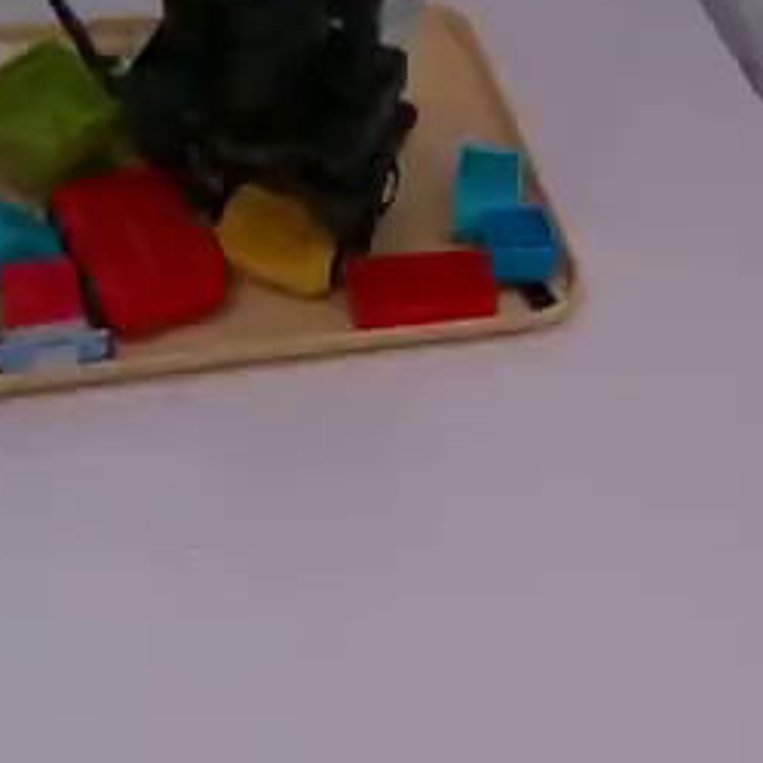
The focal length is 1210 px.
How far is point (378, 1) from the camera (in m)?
0.496
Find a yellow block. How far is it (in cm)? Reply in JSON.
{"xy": [280, 246], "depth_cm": 54.2}
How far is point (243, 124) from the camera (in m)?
0.468
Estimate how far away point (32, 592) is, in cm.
45.0
